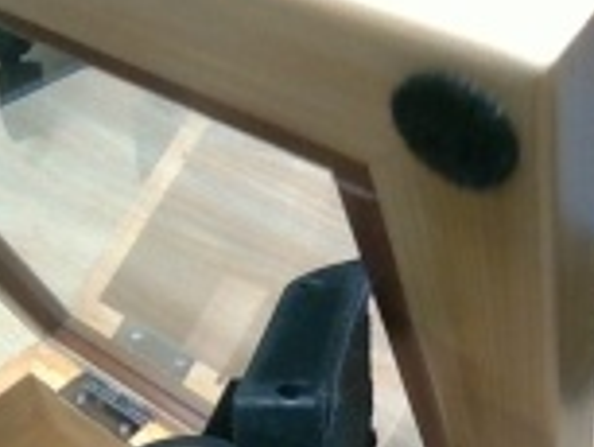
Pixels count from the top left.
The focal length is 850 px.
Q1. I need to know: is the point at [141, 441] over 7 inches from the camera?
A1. Yep

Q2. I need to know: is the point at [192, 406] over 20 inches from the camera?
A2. Nope

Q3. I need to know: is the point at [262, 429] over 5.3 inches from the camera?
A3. Nope

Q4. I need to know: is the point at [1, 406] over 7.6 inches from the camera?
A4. Yep

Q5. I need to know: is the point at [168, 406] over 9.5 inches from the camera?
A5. Yep

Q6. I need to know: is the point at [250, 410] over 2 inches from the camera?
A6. Yep

